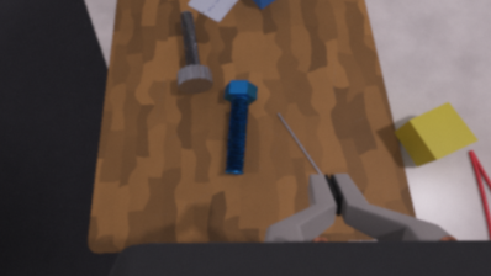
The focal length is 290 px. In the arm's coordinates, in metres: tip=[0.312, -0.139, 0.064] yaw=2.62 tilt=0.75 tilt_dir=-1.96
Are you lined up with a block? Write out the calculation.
Block: pixel (434, 134)
Spot straight below the gripper: (305, 201)
Gap right in the image: about 0.112 m
Gap up in the image: about 0.050 m
Image right, in the arm's axes = (cos(yaw), sin(yaw)) = (cos(2.62), sin(2.62)) = (-0.867, 0.498)
Image up, in the arm's axes = (-sin(yaw), cos(yaw)) = (-0.498, -0.867)
Move = gap right * image right + gap up * image up = 0.112 * (-0.867, 0.498) + 0.050 * (-0.498, -0.867) = (-0.122, 0.012) m
Goal = tip + move = (0.312, -0.139) + (-0.122, 0.012) = (0.190, -0.127) m
Length of the move = sqrt((-0.122)^2 + 0.012^2) = 0.123 m
Lined up (within 0.02 m)? 0.123 >= 0.02, so no
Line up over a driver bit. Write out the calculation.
Driver bit: pixel (299, 143)
Spot straight below the gripper: (305, 201)
Gap right in the image: about -0.002 m
Gap up in the image: about 0.057 m
Image right, in the arm's axes = (cos(yaw), sin(yaw)) = (cos(2.62), sin(2.62)) = (-0.867, 0.498)
Image up, in the arm's axes = (-sin(yaw), cos(yaw)) = (-0.498, -0.867)
Move = gap right * image right + gap up * image up = -0.002 * (-0.867, 0.498) + 0.057 * (-0.498, -0.867) = (-0.027, -0.050) m
Goal = tip + move = (0.312, -0.139) + (-0.027, -0.050) = (0.285, -0.189) m
Length of the move = sqrt((-0.027)^2 + (-0.050)^2) = 0.057 m
Lined up to begin with (within 0.02 m)? 0.057 >= 0.02, so no
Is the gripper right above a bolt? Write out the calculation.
Bolt: pixel (238, 118)
Spot straight below the gripper: (305, 201)
Gap right in the image: about -0.061 m
Gap up in the image: about 0.080 m
Image right, in the arm's axes = (cos(yaw), sin(yaw)) = (cos(2.62), sin(2.62)) = (-0.867, 0.498)
Image up, in the arm's axes = (-sin(yaw), cos(yaw)) = (-0.498, -0.867)
Move = gap right * image right + gap up * image up = -0.061 * (-0.867, 0.498) + 0.080 * (-0.498, -0.867) = (0.013, -0.100) m
Goal = tip + move = (0.312, -0.139) + (0.013, -0.100) = (0.325, -0.239) m
Length of the move = sqrt(0.013^2 + (-0.100)^2) = 0.101 m
Lined up (within 0.02 m)? 0.101 >= 0.02, so no
